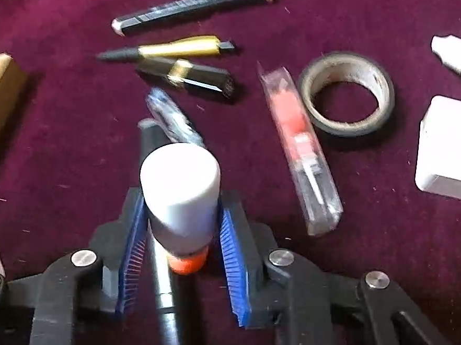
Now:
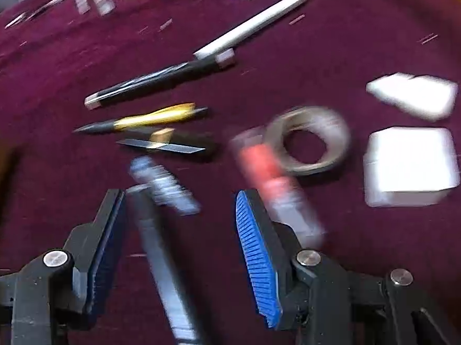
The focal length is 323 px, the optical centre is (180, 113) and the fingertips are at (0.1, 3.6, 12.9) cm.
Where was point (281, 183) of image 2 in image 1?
[305, 141]
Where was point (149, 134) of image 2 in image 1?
[169, 66]
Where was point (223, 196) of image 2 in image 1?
[240, 143]
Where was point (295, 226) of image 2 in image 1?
[312, 198]
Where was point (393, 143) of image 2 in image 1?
[439, 115]
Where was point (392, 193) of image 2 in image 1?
[430, 176]
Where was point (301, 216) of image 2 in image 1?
[318, 187]
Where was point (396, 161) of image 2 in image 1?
[441, 137]
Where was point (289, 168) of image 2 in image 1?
[320, 124]
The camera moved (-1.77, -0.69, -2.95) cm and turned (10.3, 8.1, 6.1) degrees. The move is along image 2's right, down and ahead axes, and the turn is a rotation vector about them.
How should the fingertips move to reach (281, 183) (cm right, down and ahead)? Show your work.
In image 1: (305, 141)
Lens distortion: small
With the camera's turn undone = (305, 141) rotated by (-10.3, -8.1, -6.1) degrees = (263, 187)
Parallax in x = 263 - 281 = -18 px
Pixels from centre = 263 - 180 = 83 px
Depth = (focal length · move right - pixels from centre · move ahead) / parallax = (323 · (-1.77) - 83 · (-2.95)) / (-18) = (-571.71 - (-244.85)) / (-18) = -326.86 / (-18) = 18.2 cm
Right of the camera ≈ 6.0 cm
Down from the camera ≈ 4.2 cm
Offset = (right, down, depth) - fingertips = (6.0, 4.2, 18.2) - (0.1, 3.6, 12.9) = (5.9, 0.6, 5.3) cm
Between the fingers? no
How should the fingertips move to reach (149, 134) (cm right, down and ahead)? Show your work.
In image 1: (169, 66)
Lens distortion: small
With the camera's turn undone = (169, 66) rotated by (-10.3, -8.1, -6.1) degrees = (121, 128)
Parallax in x = 121 - 149 = -28 px
Pixels from centre = 121 - 180 = -59 px
Depth = (focal length · move right - pixels from centre · move ahead) / parallax = (323 · (-1.77) - (-59) · (-2.95)) / (-28) = (-571.71 - 174.05) / (-28) = -745.76 / (-28) = 26.6 cm
Right of the camera = (x - centre x) · depth / focal length = (149 - 180) · 26.6 / 323 = -2.6 cm
Down from the camera = (y - centre y) · depth / focal length = (134 - 113) · 26.6 / 323 = 1.7 cm
Offset = (right, down, depth) - fingertips = (-2.6, 1.7, 26.6) - (0.1, 3.6, 12.9) = (-2.7, -1.9, 13.7) cm
Between the fingers? no
